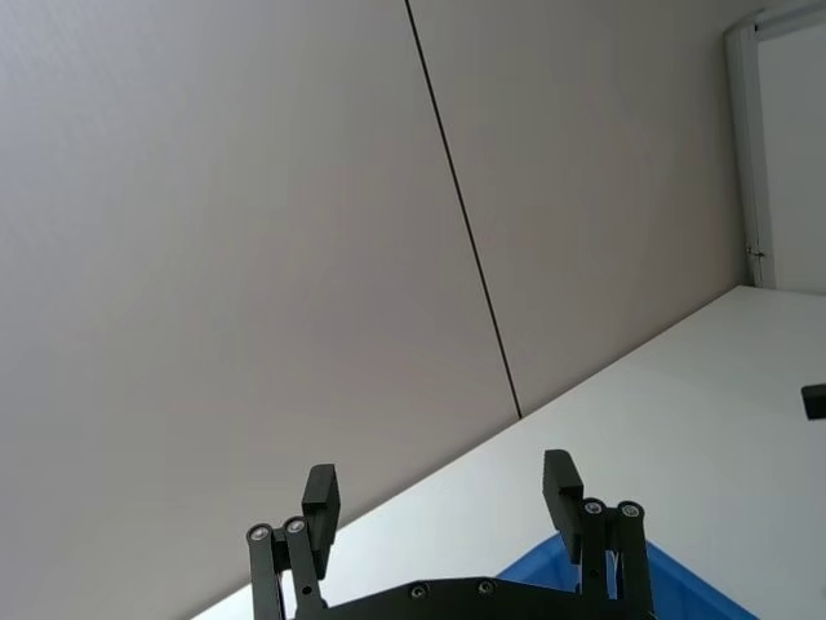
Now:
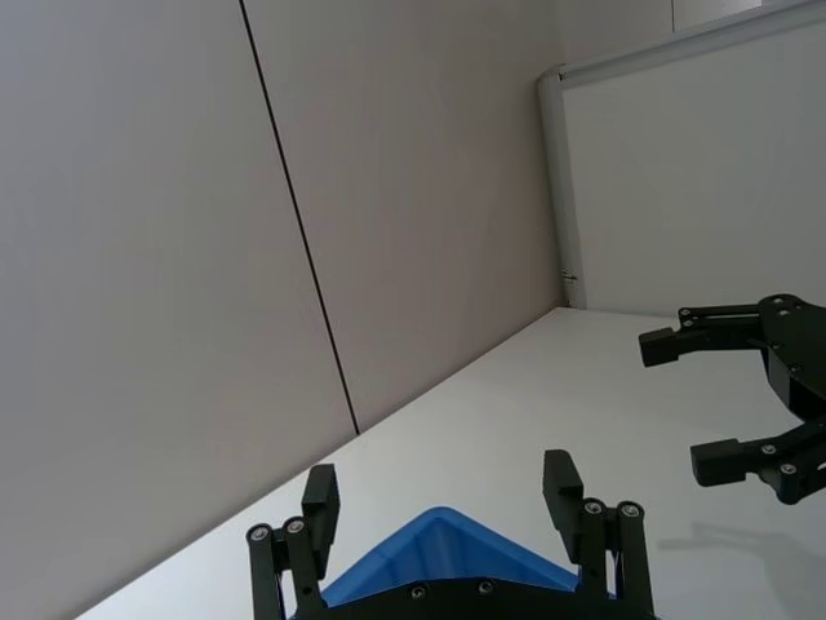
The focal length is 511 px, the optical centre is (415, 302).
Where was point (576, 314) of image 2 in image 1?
[760, 295]
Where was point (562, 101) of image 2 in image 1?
[755, 55]
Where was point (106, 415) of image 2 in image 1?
[312, 395]
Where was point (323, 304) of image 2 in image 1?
[488, 295]
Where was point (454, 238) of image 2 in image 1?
[621, 221]
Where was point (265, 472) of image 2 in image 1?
[437, 445]
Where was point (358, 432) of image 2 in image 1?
[520, 415]
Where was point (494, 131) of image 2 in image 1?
[670, 100]
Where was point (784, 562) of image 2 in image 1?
out of view
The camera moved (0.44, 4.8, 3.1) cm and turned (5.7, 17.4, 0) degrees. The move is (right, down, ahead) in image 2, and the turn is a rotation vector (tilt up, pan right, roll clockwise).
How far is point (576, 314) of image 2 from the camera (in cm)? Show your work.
Same point in image 1: (760, 295)
Lens distortion: small
Without the rotation = (760, 295) rotated by (-5.7, -17.4, 0) degrees = (568, 344)
Shift in y = 344 - 314 = 30 px
Pixels from centre = 344 - 302 = 42 px
Depth = (focal length * move down - pixels from centre * move ahead) / shift = (511 * 4.8 - 42 * 3.1) / 30 = (2452.8 - 130.2) / 30 = 2322.6 / 30 = 77.4 cm
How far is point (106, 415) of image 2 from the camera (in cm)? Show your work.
Same point in image 1: (312, 395)
Lens distortion: small
Without the rotation = (312, 395) rotated by (-5.7, -17.4, 0) degrees = (129, 464)
Shift in y = 464 - 415 = 49 px
Pixels from centre = 464 - 302 = 162 px
Depth = (focal length * move down - pixels from centre * move ahead) / shift = (511 * 4.8 - 162 * 3.1) / 49 = (2452.8 - 502.2) / 49 = 1950.6 / 49 = 39.8 cm
